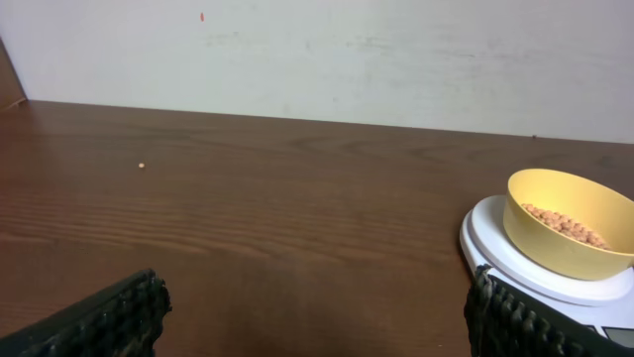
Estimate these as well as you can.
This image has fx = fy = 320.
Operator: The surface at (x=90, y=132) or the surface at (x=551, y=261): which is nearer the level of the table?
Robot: Of the surface at (x=90, y=132) and the surface at (x=551, y=261), the surface at (x=90, y=132) is lower.
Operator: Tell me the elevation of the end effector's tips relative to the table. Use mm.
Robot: To bring its tips level with the table, the hand must descend 160 millimeters.
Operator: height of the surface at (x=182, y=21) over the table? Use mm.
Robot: Relative to the table, the height of the surface at (x=182, y=21) is 153 millimeters.
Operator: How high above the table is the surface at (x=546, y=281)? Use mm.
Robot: Measured up from the table, the surface at (x=546, y=281) is at 35 millimeters.
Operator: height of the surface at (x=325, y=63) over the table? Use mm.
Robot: Relative to the table, the height of the surface at (x=325, y=63) is 105 millimeters.
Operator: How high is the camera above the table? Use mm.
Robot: The lens's height over the table is 240 millimeters.
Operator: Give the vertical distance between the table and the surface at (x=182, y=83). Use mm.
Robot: Measured up from the table, the surface at (x=182, y=83) is at 51 millimeters.
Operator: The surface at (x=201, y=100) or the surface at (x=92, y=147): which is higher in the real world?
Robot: Of the surface at (x=201, y=100) and the surface at (x=92, y=147), the surface at (x=201, y=100) is higher.
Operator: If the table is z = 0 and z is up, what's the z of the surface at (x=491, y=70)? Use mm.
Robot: The surface at (x=491, y=70) is 118 millimeters above the table.
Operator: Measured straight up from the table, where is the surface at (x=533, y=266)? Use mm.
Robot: Relative to the table, the height of the surface at (x=533, y=266) is 38 millimeters.
